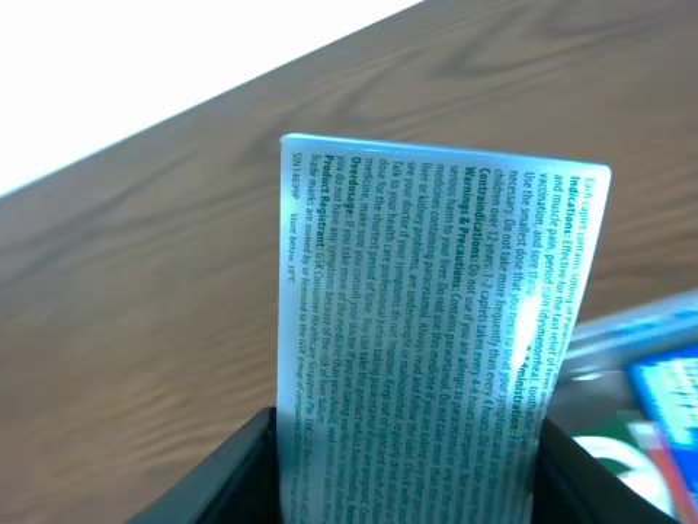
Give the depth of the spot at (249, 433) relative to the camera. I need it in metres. 0.080 metres
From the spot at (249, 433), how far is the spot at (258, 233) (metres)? 0.344 metres
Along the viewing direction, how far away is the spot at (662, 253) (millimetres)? 305 millimetres
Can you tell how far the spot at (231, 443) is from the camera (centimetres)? 7.7 centimetres
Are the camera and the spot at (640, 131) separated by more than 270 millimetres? yes
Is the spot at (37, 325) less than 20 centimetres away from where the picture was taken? no
